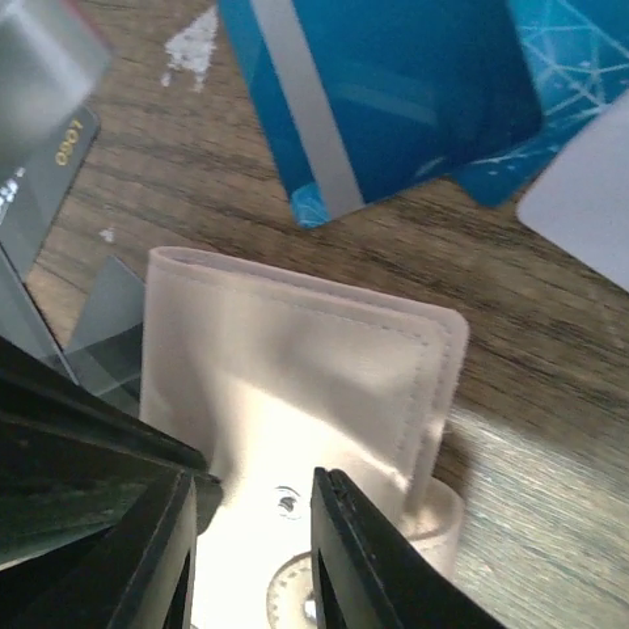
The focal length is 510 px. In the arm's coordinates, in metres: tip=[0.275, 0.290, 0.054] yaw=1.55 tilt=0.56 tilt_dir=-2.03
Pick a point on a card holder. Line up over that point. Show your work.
Card holder: pixel (287, 374)
Spot straight below the gripper: (304, 449)
Error right in the picture ≈ -0.005 m
Error up in the picture ≈ 0.017 m
Picture right, in the arm's axes = (cos(yaw), sin(yaw)) = (cos(1.55), sin(1.55)) = (0.021, 1.000)
Picture up, in the arm's axes = (-sin(yaw), cos(yaw)) = (-1.000, 0.021)
Move = error right · picture right + error up · picture up = -0.005 · (0.021, 1.000) + 0.017 · (-1.000, 0.021) = (-0.017, -0.005) m
Goal = tip + move = (0.275, 0.290) + (-0.017, -0.005) = (0.258, 0.285) m
Distance to move = √((-0.017)² + (-0.005)²) = 0.018 m
Lined up before moving (within 0.02 m)? 0.018 < 0.02, so yes
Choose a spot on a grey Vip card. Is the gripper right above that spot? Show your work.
Grey Vip card: pixel (21, 210)
Spot straight below the gripper: (304, 449)
Error right in the picture ≈ -0.111 m
Error up in the picture ≈ 0.053 m
Picture right, in the arm's axes = (cos(yaw), sin(yaw)) = (cos(1.55), sin(1.55)) = (0.021, 1.000)
Picture up, in the arm's axes = (-sin(yaw), cos(yaw)) = (-1.000, 0.021)
Move = error right · picture right + error up · picture up = -0.111 · (0.021, 1.000) + 0.053 · (-1.000, 0.021) = (-0.055, -0.110) m
Goal = tip + move = (0.275, 0.290) + (-0.055, -0.110) = (0.220, 0.180) m
Distance to move = √((-0.055)² + (-0.110)²) = 0.123 m
Lined up (within 0.02 m)? 0.123 ≥ 0.02, so no
